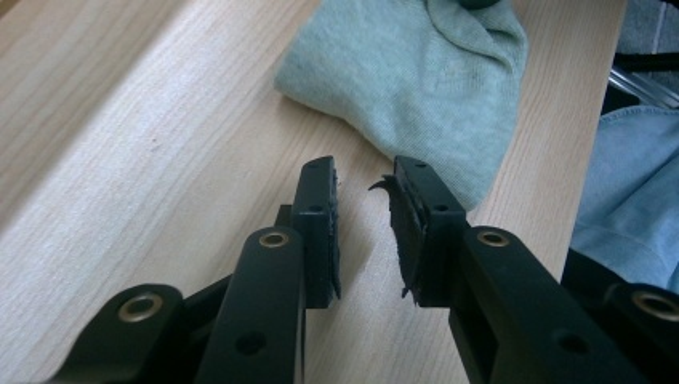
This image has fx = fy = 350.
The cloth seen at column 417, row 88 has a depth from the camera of 11.4cm.
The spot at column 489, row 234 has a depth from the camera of 7.4cm.
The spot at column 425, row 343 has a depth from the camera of 11.6cm.
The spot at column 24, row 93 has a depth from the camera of 10.9cm.
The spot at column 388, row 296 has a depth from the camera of 11.7cm.
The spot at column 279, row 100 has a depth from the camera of 12.7cm.
